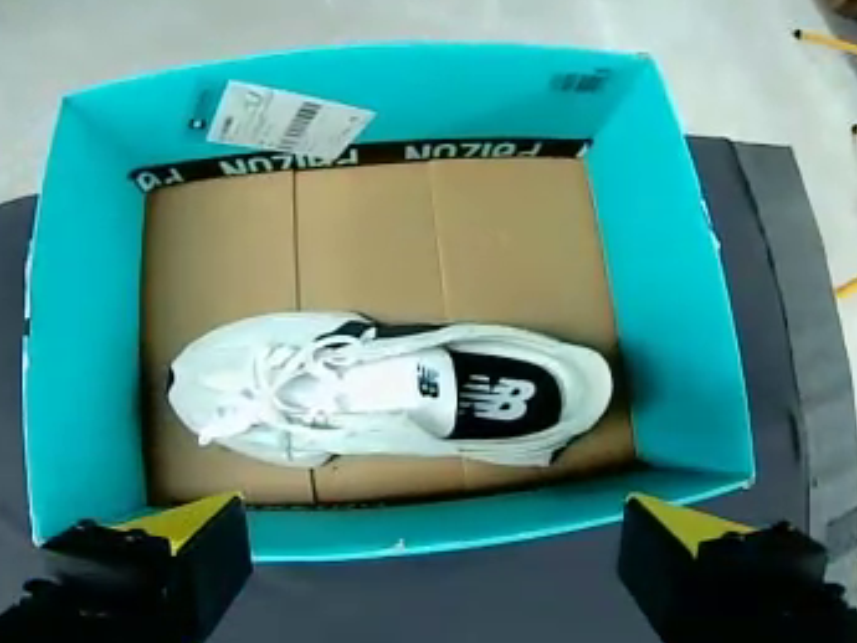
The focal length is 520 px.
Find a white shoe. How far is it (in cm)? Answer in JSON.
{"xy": [296, 391], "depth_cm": 30.0}
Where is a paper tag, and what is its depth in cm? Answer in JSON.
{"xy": [259, 117], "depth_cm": 33.5}
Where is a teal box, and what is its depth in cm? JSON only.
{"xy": [120, 137], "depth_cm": 32.0}
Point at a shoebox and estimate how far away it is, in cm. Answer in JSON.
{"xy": [507, 184], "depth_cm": 43.3}
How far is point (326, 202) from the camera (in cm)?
41.8
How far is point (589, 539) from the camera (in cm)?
37.6
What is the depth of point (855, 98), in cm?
156.4
